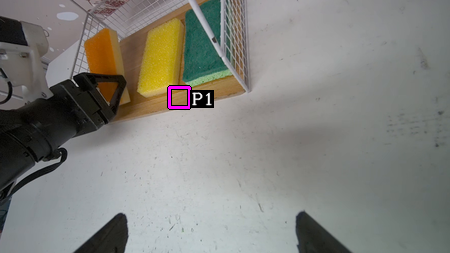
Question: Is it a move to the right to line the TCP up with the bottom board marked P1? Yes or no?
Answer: No

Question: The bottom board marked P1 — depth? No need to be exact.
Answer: 256 millimetres

